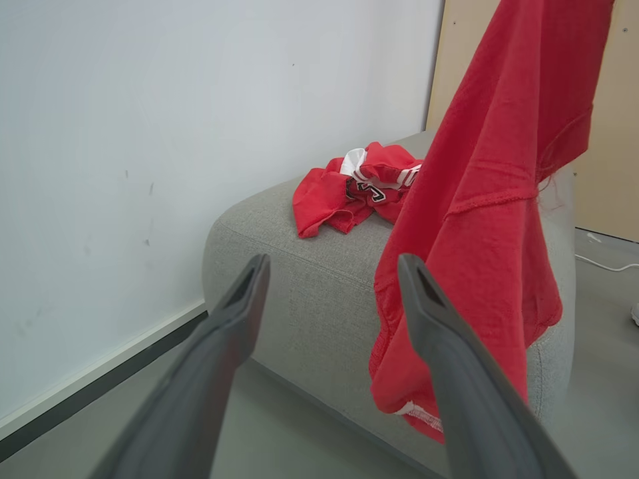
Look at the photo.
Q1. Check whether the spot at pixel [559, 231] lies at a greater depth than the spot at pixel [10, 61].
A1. yes

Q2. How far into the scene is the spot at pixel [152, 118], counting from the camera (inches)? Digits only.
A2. 21

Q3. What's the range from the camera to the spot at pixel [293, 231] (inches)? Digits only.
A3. 19

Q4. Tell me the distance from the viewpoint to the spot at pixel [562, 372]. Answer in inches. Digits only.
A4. 13

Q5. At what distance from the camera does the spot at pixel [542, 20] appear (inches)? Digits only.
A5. 7

